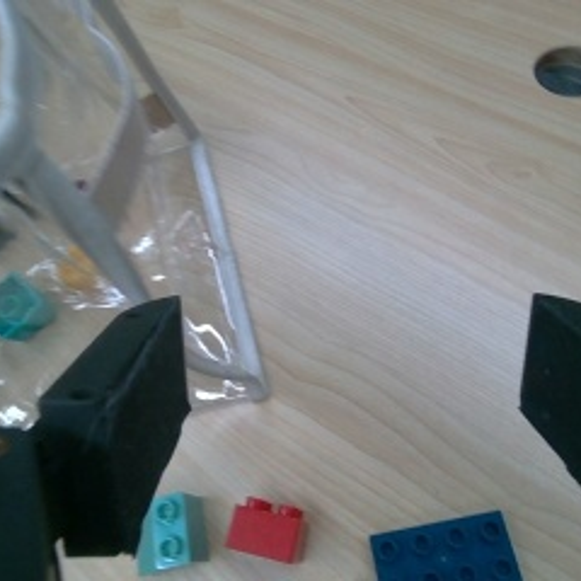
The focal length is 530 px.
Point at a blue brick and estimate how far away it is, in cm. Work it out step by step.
Location: (458, 550)
Opposite edges: (371, 545), (512, 545)
Span in pixels = 512 − 371 = 141 px
Real span ≈ 6.3 cm
Distance from the camera = focal length × real span ÷ span in pixels = 530 × 6.3 ÷ 141 = 23.7 cm
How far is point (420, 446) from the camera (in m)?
0.27
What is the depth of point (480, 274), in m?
0.31
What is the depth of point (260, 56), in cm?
41.6
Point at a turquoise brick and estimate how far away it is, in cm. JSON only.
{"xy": [173, 543], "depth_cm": 24.0}
